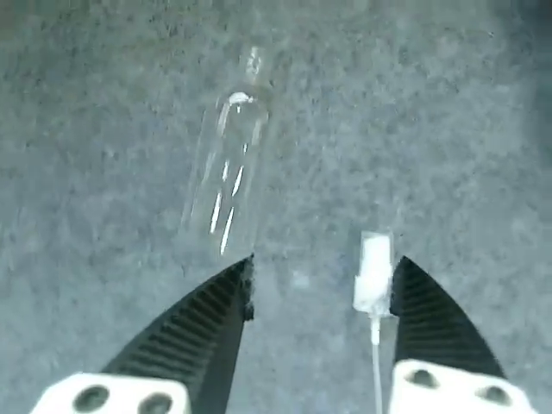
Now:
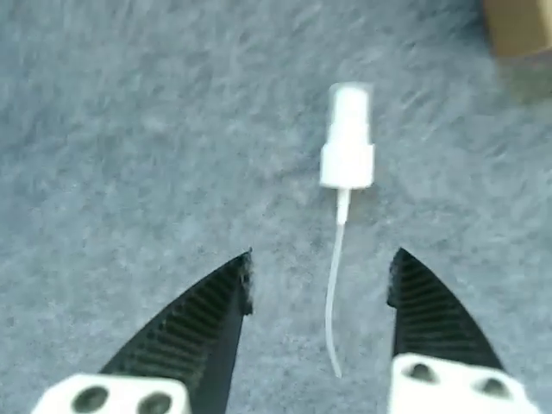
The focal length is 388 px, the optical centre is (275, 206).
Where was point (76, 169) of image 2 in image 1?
hidden
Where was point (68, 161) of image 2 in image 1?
hidden
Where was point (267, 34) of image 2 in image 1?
[432, 194]
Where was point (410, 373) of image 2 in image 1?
on the gripper
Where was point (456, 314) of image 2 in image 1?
on the gripper
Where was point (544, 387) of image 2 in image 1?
out of view
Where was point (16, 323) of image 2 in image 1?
hidden
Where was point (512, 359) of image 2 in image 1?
out of view
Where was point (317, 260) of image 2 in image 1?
hidden
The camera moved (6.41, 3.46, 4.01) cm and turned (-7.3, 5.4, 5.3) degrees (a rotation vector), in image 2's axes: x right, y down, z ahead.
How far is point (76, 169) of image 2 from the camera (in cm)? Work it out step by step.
In image 1: hidden, so can't triangulate
Depth: about 19.4 cm
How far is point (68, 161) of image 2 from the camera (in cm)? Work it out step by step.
In image 1: hidden, so can't triangulate
Depth: about 19.4 cm
